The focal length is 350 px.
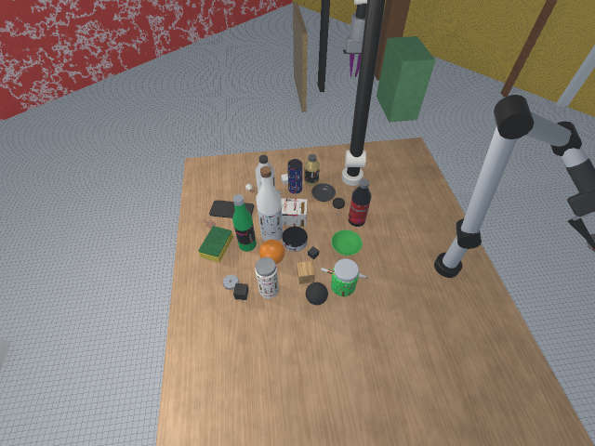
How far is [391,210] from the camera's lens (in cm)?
126.2

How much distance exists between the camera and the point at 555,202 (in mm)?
2306

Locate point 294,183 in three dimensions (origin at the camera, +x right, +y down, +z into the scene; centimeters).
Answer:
(-1.2, -14.4, 126.6)

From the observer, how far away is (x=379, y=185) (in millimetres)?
1341

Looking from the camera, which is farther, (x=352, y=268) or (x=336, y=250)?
(x=336, y=250)

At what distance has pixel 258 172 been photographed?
118.4cm

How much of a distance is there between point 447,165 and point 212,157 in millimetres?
1814

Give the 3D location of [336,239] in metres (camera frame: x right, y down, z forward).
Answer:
(0.130, 0.055, 1.168)

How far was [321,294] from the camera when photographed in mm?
990

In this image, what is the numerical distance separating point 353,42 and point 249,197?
0.692m

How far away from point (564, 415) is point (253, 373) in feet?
2.557

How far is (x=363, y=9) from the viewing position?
3.892ft

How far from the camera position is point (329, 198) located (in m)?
1.293

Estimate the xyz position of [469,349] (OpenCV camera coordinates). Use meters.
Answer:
(0.473, 0.348, 0.951)

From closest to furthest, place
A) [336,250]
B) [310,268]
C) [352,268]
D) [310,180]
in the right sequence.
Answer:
[352,268] < [310,268] < [336,250] < [310,180]

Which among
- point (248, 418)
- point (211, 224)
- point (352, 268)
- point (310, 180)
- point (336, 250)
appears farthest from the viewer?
point (310, 180)

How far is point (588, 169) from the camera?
85.3 centimetres

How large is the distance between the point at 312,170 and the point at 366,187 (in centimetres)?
26.3

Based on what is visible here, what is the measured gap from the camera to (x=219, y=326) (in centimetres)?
99.5

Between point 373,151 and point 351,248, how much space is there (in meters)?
0.512

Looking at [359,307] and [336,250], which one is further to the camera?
[336,250]

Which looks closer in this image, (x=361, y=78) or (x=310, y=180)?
(x=361, y=78)

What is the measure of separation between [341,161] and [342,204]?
0.250m
